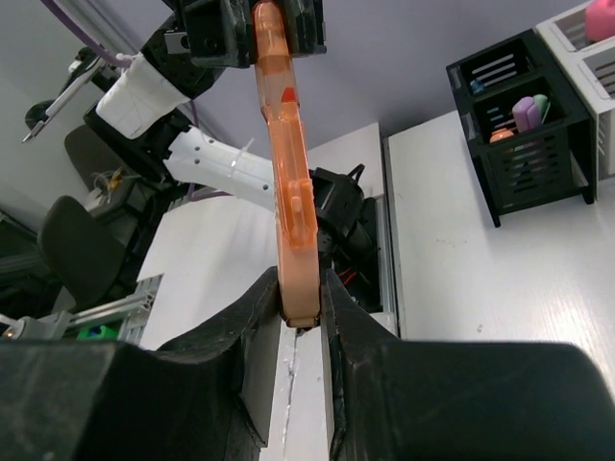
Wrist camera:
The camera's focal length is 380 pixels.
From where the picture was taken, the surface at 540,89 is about 0.412 meters away.
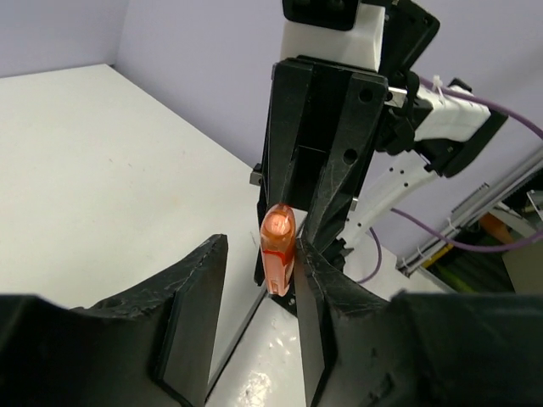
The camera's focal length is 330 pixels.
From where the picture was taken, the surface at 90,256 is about 0.512 meters away.
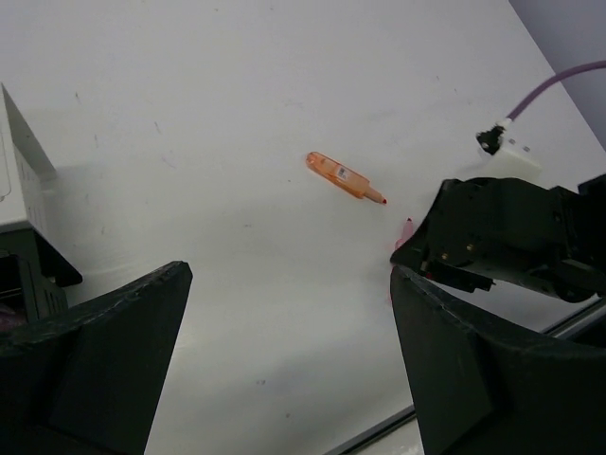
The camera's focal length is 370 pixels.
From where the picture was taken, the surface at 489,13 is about 0.701 meters away.
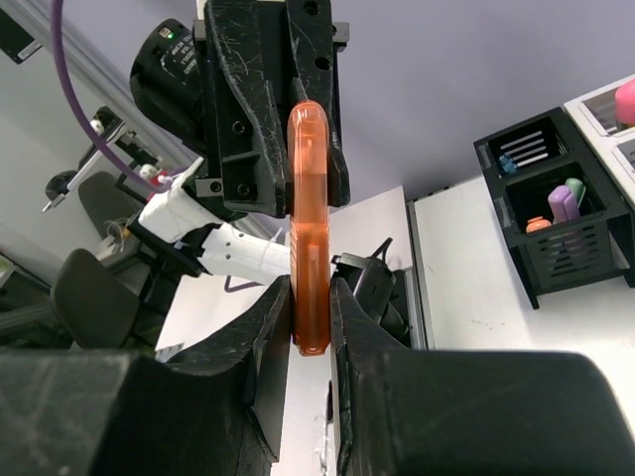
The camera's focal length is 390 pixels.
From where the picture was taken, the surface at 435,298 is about 0.552 meters away.
